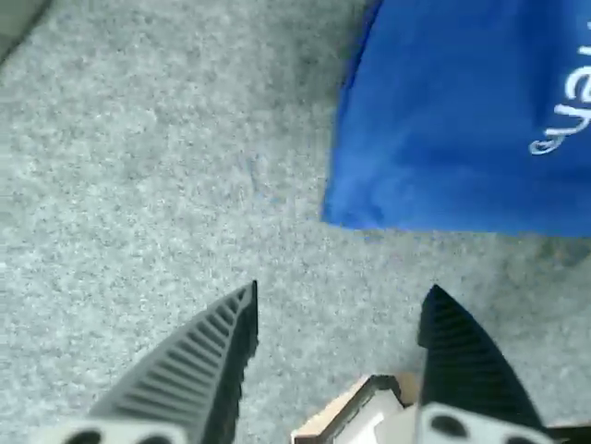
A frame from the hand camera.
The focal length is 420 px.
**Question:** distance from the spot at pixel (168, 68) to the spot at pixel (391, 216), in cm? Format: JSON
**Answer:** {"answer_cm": 11.3}

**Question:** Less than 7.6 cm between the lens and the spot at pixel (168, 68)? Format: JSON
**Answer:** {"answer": false}

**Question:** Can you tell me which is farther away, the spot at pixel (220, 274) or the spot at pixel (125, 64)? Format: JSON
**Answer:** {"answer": "spot at pixel (220, 274)"}

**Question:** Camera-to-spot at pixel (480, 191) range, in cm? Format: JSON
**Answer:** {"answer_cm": 19.0}

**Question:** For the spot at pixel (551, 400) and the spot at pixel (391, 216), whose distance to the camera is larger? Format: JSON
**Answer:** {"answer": "spot at pixel (551, 400)"}

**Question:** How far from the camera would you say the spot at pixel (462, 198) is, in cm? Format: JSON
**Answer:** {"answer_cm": 19.1}

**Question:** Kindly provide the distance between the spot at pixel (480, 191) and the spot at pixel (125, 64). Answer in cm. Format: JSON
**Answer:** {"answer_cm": 15.6}

